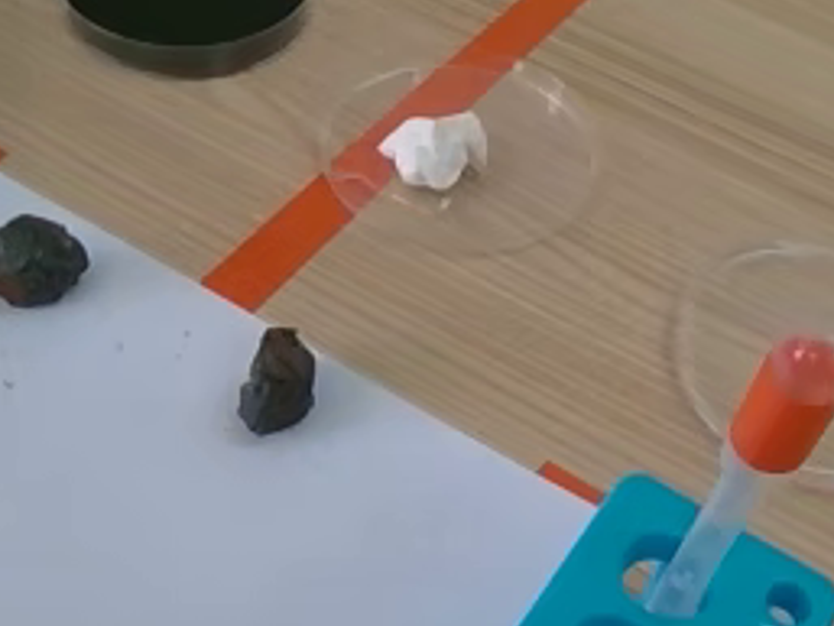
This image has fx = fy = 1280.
Query: Which would take more wrapping paper to cover completely, the petri dish at pixel (533, 186) or the dark mineral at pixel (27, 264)?
[1] the petri dish [2] the dark mineral
Result: 1
Query: A tally swapped the sizes of the two items. Which item, the petri dish at pixel (533, 186) or the dark mineral, did it record as the large one?
[1] the petri dish [2] the dark mineral
Result: 2
